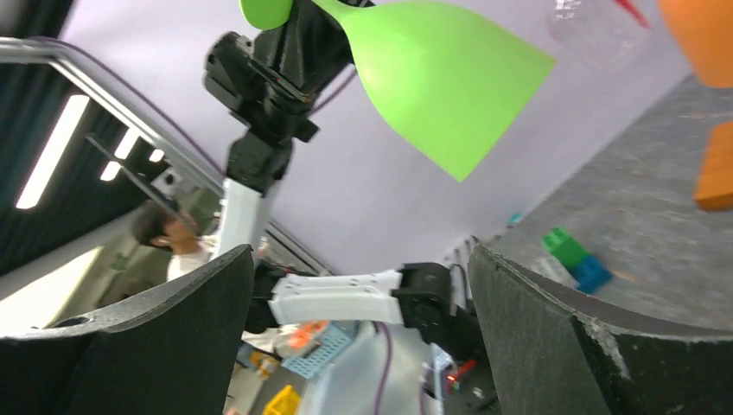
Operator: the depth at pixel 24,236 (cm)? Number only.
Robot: 352.8
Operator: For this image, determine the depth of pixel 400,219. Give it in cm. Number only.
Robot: 81.5
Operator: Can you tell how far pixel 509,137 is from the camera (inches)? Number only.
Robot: 28.5
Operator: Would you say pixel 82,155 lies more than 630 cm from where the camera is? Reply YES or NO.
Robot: NO
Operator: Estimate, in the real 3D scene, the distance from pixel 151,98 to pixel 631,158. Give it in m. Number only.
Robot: 0.903
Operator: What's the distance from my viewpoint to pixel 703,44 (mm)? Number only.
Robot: 223
